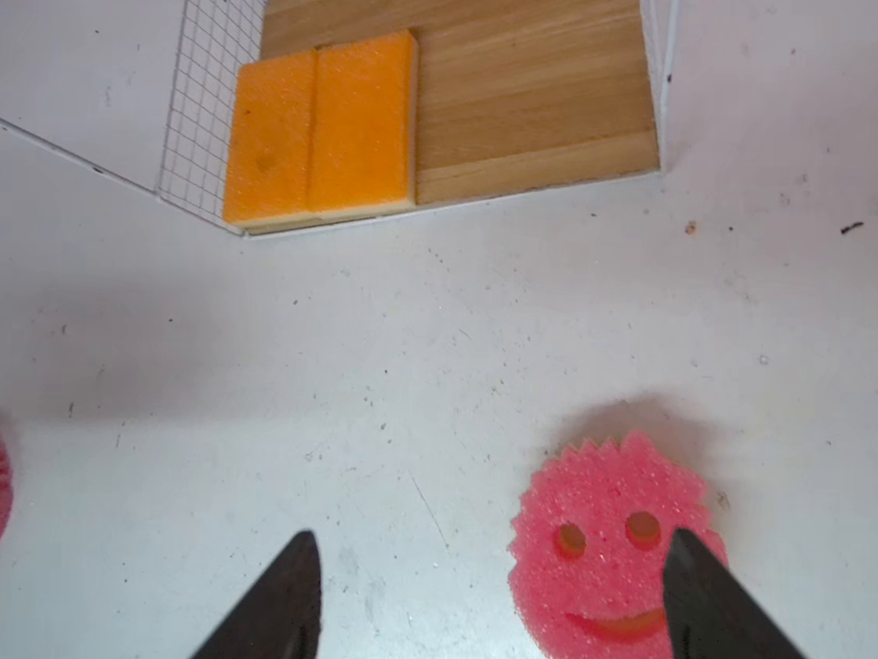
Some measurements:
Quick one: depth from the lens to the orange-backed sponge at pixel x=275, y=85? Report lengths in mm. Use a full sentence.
The range from the camera to the orange-backed sponge at pixel x=275, y=85 is 378 millimetres.
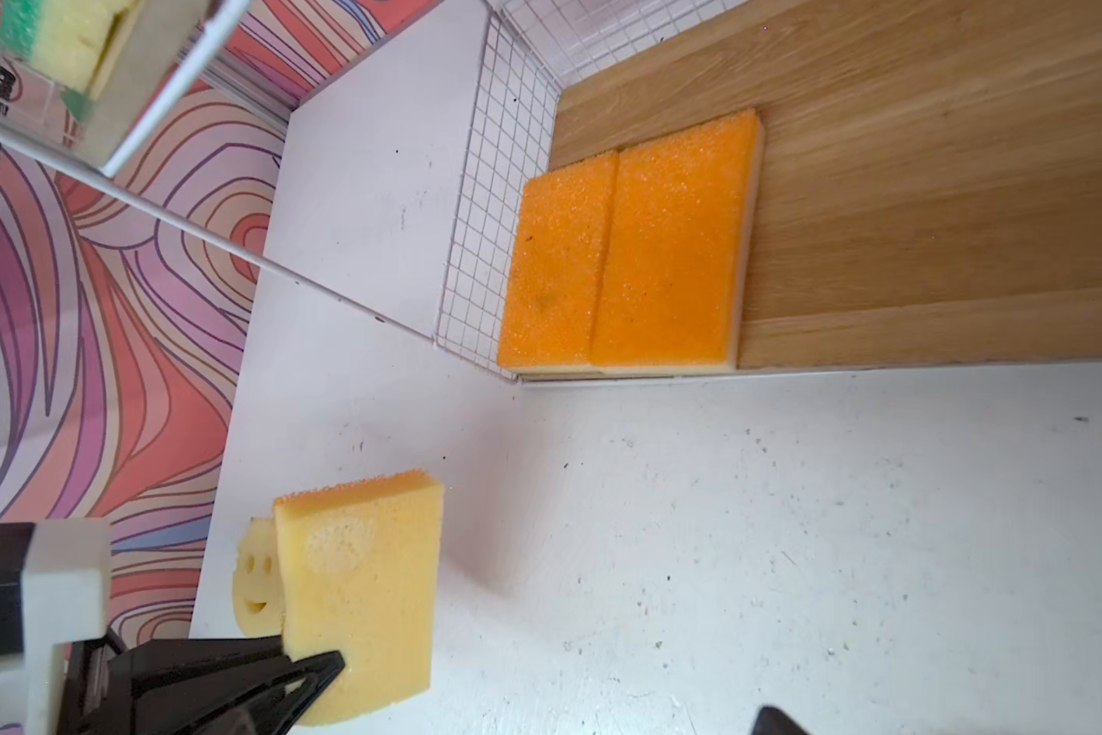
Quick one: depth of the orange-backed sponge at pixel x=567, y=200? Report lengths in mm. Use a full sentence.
The range from the camera to the orange-backed sponge at pixel x=567, y=200 is 310 millimetres.
